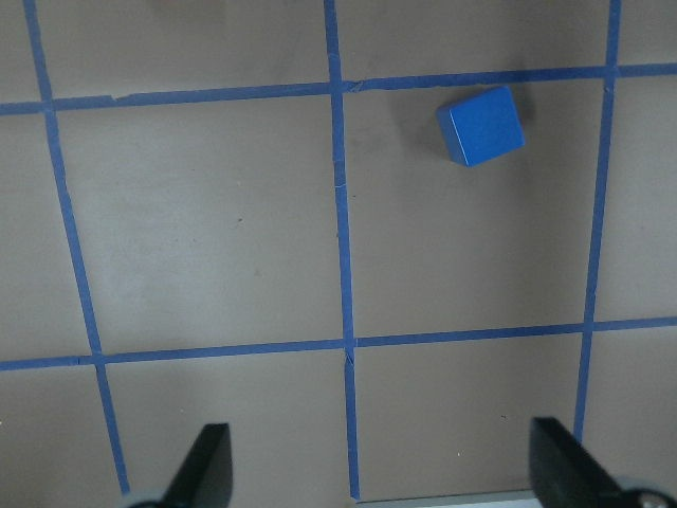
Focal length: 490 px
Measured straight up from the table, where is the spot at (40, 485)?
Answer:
0.00m
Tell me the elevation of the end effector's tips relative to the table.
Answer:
0.30m
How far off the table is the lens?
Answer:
0.44m
